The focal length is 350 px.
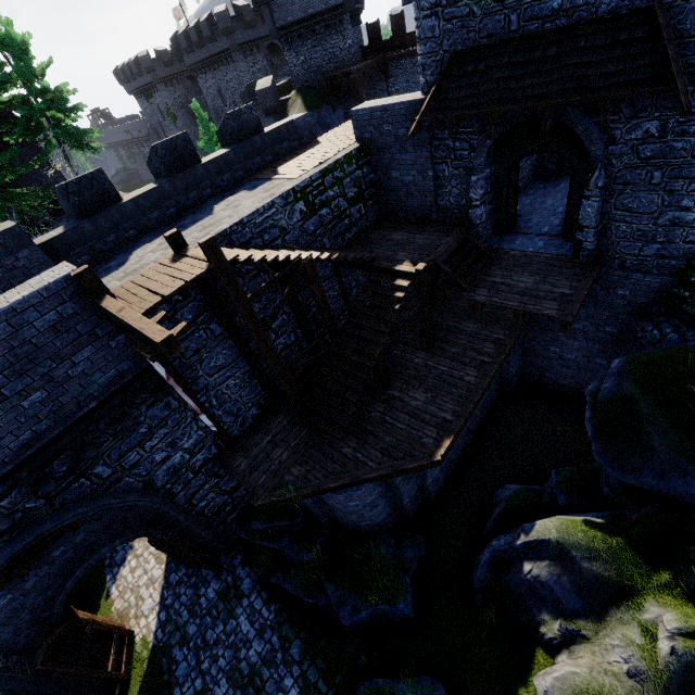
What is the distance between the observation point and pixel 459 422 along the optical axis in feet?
33.1

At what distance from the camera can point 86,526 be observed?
9.95 metres

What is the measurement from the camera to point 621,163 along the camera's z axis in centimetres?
858

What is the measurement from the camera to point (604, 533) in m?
7.93

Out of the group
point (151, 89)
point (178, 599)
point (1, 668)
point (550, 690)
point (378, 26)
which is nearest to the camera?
point (550, 690)

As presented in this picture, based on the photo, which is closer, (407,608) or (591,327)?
(407,608)

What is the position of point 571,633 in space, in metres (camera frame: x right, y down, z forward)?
(5.28, 6.74, 8.18)

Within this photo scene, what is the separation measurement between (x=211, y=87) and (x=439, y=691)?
5670cm

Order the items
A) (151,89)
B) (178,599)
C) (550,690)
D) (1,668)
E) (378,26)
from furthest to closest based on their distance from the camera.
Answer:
(151,89) → (378,26) → (178,599) → (1,668) → (550,690)

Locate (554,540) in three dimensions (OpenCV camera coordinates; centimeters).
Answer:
(496, 462, 833)

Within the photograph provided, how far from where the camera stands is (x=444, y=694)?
855 cm

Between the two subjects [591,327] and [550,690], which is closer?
[550,690]

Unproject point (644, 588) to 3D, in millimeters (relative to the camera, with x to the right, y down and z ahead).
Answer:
(6280, 5086, 7348)

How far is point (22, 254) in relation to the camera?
8.94 meters

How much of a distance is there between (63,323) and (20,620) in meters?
8.74

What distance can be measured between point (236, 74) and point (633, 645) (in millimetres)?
52290

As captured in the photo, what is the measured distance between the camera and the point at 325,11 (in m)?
22.7

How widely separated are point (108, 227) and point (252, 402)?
690 cm

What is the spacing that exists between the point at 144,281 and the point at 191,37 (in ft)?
153

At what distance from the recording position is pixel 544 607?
28.8 feet

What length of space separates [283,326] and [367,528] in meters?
7.33

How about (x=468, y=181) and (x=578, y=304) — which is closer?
(x=578, y=304)

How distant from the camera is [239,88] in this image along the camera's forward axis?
132ft
